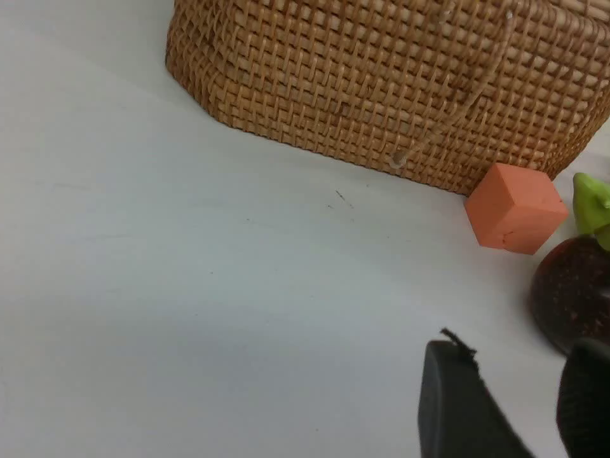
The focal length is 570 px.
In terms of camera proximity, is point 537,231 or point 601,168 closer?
point 537,231

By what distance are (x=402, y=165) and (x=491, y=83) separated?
0.062 m

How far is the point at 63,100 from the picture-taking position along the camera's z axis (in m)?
0.291

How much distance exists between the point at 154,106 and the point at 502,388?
228mm

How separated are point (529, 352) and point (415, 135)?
12.7 cm

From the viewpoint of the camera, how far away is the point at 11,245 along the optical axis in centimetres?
22.3

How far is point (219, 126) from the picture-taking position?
323mm

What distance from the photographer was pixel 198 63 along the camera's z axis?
0.318 meters

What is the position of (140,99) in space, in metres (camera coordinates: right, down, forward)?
(-0.090, -0.071, 0.315)

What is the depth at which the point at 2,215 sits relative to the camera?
0.231m

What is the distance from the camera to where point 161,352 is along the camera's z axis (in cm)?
21.6

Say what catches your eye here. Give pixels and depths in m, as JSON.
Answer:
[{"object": "tan wicker basket", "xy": [390, 82], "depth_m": 0.295}, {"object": "round dark purple toy mangosteen", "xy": [601, 299], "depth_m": 0.261}]

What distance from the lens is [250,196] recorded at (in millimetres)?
293

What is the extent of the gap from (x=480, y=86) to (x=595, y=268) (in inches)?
4.03

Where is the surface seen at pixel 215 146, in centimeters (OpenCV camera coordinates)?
(-4.8, -4.5, 31.1)

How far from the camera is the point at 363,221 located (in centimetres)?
31.1

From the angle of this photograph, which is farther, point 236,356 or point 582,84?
point 582,84

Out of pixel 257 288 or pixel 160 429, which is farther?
pixel 257 288
